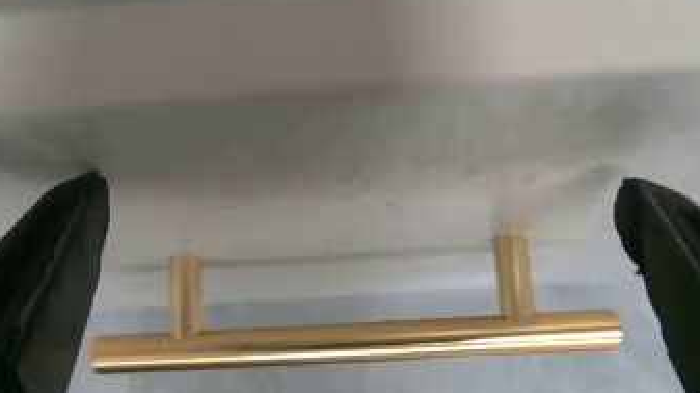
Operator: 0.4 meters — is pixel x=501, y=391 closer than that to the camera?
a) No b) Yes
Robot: a
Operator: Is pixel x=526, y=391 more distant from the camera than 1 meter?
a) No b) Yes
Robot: a
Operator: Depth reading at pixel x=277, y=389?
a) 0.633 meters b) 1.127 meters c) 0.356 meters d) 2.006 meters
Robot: a
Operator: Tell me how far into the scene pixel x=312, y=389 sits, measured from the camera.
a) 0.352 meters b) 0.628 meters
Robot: b
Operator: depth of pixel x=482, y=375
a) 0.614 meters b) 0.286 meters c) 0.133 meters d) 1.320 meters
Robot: a
